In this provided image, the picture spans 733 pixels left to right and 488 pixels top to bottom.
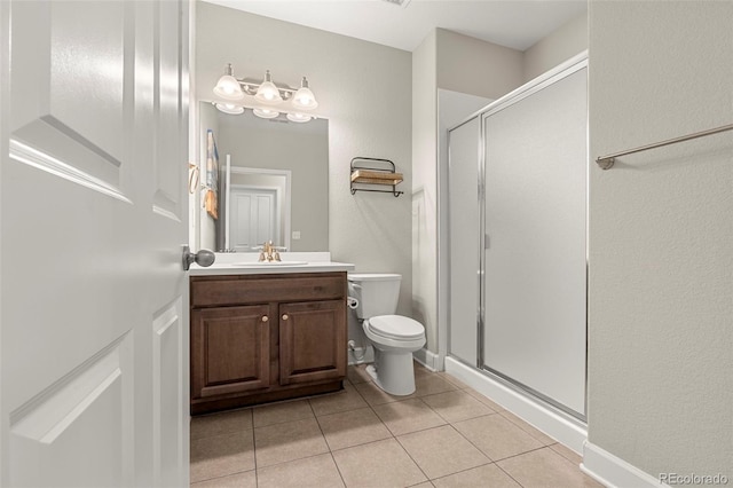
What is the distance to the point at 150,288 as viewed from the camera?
1.89 feet

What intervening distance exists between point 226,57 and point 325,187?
3.68 feet

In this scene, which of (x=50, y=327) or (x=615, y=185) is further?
(x=615, y=185)

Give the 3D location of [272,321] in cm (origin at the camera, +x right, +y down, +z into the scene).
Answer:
(-54, 44, 194)

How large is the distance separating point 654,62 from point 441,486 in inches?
69.7

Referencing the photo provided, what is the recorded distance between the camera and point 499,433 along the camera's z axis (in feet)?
5.58

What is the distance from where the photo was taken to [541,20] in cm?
250

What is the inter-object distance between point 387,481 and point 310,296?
1.03m

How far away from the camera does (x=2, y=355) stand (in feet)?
0.75

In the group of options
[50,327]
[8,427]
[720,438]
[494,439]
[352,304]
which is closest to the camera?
[8,427]

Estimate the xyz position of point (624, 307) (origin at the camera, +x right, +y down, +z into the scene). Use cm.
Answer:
(100, 24, 130)

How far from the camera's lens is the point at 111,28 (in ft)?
1.39

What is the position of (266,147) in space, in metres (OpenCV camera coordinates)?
(-0.74, -0.72, 2.51)

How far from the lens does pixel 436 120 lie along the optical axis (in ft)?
8.48

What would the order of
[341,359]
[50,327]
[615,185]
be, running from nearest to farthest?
[50,327]
[615,185]
[341,359]

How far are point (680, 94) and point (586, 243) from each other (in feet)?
2.17

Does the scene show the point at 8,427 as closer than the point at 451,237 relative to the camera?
Yes

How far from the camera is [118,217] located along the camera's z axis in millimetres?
437

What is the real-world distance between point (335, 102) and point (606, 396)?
97.4 inches

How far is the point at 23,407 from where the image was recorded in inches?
10.1

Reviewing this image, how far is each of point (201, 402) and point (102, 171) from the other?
1806mm

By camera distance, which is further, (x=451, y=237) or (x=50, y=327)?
(x=451, y=237)

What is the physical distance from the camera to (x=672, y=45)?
1.17m
